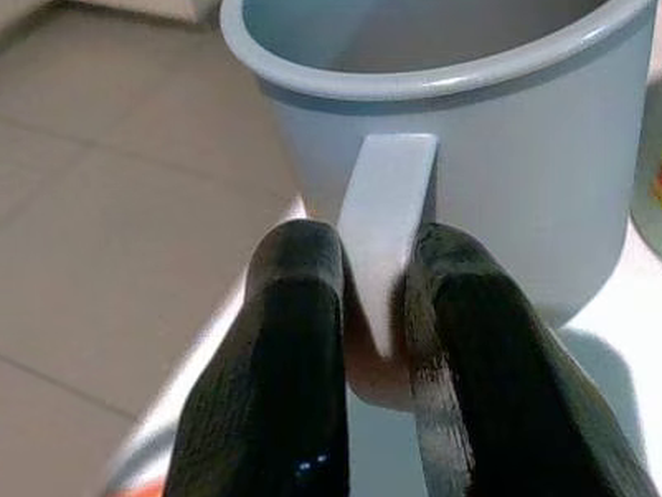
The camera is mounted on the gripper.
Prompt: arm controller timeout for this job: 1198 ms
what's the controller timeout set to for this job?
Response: 1198 ms

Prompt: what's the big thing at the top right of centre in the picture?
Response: a pale grey-blue mug

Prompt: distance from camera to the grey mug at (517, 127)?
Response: Approx. 114 millimetres.

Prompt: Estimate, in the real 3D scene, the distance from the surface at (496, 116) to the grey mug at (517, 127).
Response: Approx. 5 millimetres.

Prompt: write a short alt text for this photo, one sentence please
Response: two dark gripper fingers on either side of the handle of a pale grey-blue mug on a white surface.

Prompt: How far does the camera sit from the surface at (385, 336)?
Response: Approx. 101 millimetres.

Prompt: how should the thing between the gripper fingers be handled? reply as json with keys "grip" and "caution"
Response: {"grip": "close both fingers firmly on the flat sides of the handle", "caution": "lift slowly and keep it upright so it doesn't tip or swing"}

